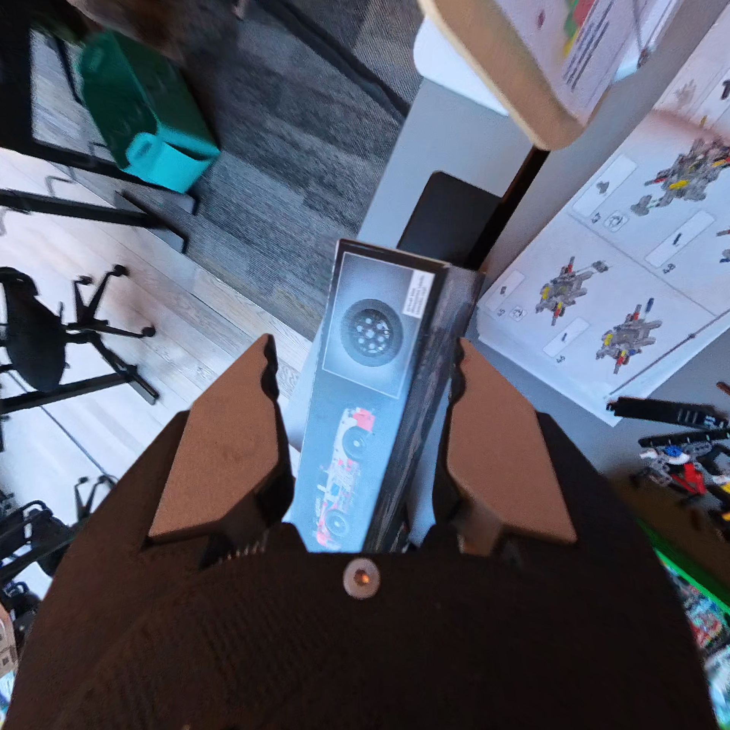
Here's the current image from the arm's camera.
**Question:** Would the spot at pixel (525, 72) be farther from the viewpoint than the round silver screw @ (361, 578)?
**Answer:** Yes.

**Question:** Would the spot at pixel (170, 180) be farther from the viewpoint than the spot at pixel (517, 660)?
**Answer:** Yes.

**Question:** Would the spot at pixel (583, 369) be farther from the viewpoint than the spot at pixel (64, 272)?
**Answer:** No.

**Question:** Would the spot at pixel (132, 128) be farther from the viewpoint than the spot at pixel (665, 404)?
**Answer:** Yes.

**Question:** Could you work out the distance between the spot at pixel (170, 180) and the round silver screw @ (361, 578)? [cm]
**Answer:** Approx. 175.4 centimetres.

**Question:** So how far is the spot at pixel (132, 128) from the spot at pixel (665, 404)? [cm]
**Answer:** Approx. 181.2 centimetres.

